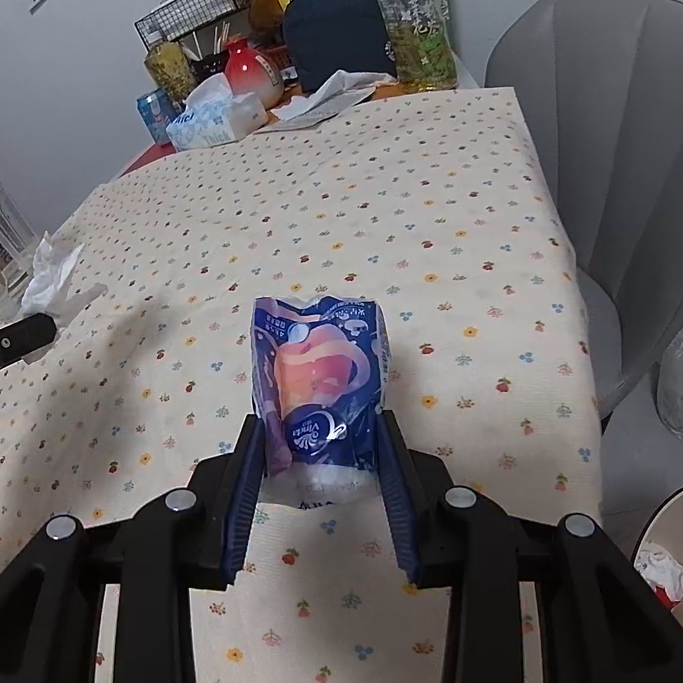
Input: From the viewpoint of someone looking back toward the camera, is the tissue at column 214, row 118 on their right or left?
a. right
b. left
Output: a. right
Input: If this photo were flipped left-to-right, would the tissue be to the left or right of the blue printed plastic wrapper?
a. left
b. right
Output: b. right
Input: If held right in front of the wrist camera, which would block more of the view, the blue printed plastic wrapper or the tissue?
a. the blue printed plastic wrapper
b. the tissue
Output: b. the tissue
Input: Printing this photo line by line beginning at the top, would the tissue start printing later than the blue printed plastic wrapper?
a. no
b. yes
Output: a. no
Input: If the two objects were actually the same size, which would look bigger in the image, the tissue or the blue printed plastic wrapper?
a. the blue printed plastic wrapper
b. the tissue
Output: a. the blue printed plastic wrapper
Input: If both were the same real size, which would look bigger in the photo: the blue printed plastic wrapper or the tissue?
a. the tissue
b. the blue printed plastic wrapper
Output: b. the blue printed plastic wrapper
